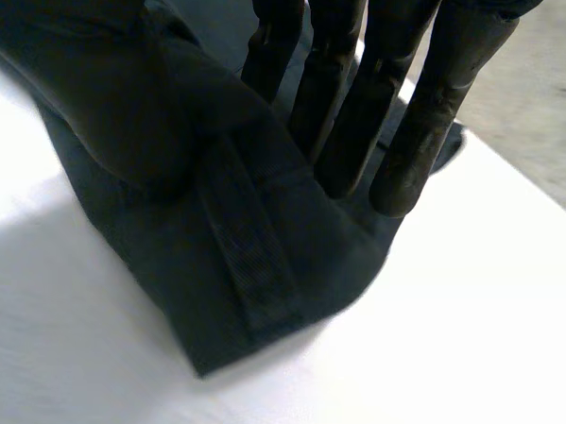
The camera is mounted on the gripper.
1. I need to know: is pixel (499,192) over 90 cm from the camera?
no
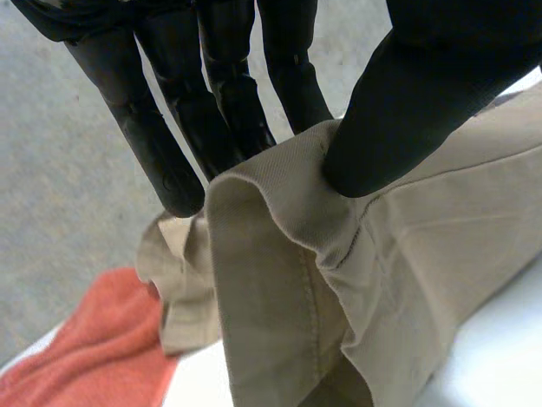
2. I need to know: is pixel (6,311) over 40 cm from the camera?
yes
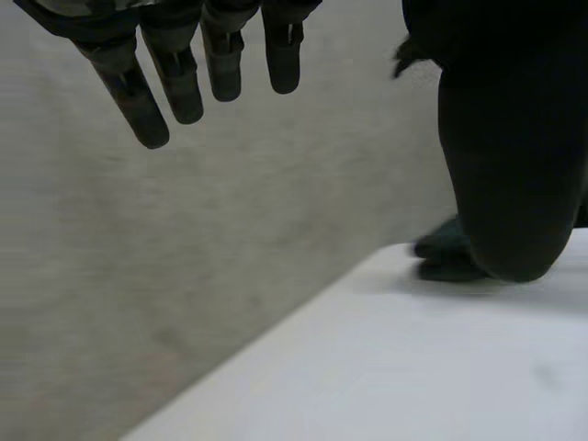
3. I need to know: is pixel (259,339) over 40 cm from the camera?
yes
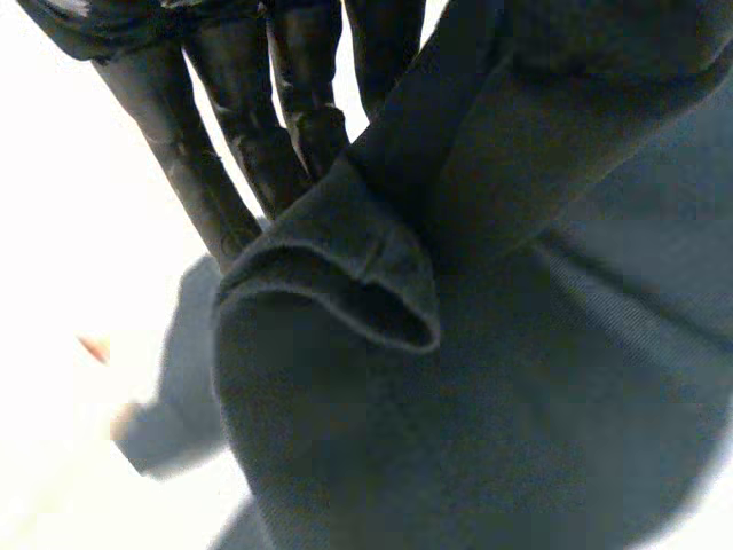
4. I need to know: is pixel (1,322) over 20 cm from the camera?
yes
